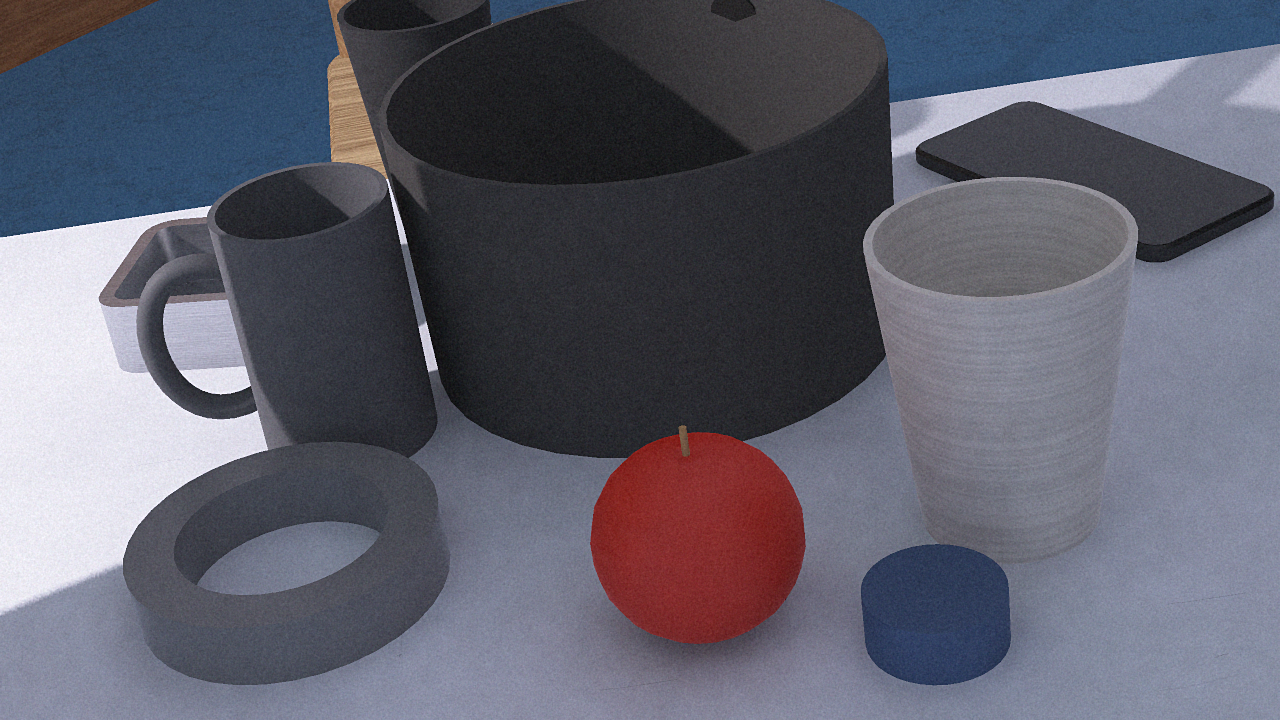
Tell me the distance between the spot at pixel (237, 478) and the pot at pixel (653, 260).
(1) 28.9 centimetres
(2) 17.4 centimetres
2
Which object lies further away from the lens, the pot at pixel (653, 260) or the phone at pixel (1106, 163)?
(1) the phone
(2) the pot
1
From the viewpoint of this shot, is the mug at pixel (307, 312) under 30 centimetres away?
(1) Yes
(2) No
2
